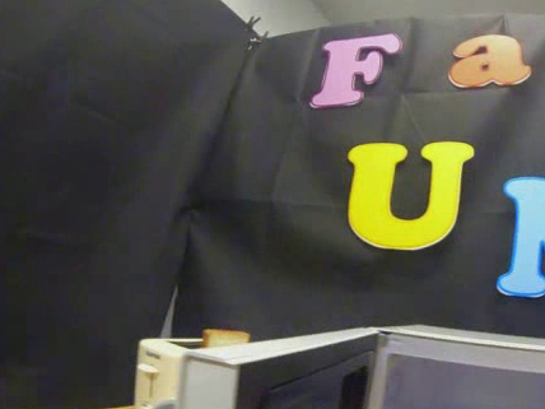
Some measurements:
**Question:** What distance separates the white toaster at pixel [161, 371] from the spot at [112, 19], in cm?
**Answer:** About 101.9 centimetres.

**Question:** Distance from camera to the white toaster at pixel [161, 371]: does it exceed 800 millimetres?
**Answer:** No.

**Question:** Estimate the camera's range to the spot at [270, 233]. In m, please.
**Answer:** About 1.075 metres.

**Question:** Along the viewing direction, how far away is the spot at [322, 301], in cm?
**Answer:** About 93.0 centimetres.

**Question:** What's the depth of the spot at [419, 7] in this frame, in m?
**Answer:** About 2.401 metres.

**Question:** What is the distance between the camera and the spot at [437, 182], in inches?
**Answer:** About 36.0 inches.

